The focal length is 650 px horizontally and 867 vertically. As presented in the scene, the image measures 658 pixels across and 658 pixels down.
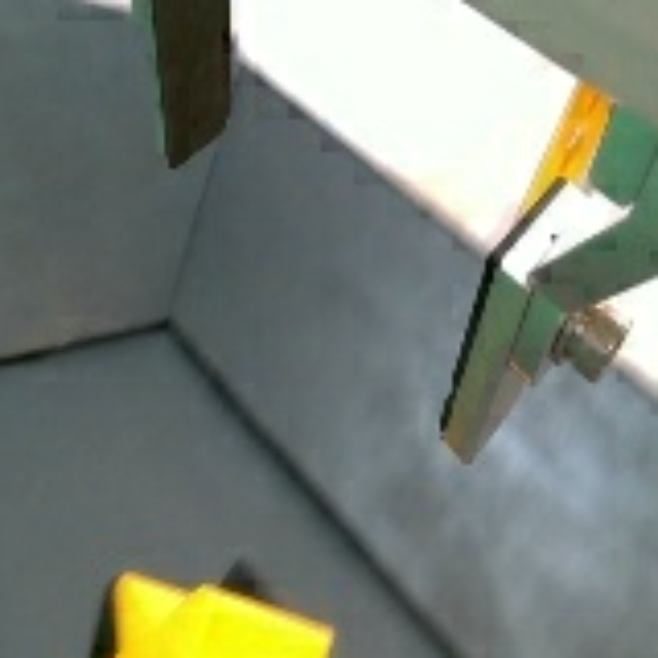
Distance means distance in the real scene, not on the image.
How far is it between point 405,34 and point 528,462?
0.360 m

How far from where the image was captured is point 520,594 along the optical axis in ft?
1.432

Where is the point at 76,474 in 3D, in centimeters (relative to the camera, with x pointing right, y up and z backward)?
(-16.3, -7.1, -39.9)

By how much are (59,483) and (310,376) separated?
8.07 inches

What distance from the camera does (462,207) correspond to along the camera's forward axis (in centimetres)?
63.7

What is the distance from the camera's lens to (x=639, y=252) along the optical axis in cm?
9.3

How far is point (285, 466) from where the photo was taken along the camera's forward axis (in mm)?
499

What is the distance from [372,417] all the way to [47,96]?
0.308 m

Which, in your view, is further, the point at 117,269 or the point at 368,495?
the point at 117,269

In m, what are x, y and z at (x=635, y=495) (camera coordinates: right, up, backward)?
(0.209, -0.086, -0.453)

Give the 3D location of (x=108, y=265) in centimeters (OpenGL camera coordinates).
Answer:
(-17.8, 3.8, -51.1)

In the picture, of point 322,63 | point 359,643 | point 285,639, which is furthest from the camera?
point 322,63

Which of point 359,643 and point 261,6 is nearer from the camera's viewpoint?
point 359,643

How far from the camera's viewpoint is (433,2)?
0.651 meters

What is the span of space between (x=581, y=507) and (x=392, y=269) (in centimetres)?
20.0

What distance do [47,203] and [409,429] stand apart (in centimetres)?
30.0

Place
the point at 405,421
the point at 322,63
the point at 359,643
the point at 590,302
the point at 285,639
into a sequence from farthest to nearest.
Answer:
the point at 322,63
the point at 405,421
the point at 359,643
the point at 285,639
the point at 590,302

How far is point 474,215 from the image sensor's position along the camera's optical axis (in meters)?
0.632

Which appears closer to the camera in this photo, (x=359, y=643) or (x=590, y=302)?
(x=590, y=302)

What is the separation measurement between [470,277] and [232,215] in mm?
213

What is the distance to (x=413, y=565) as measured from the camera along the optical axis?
17.78 inches

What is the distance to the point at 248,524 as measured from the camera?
0.439 m

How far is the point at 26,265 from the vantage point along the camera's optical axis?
0.453 metres
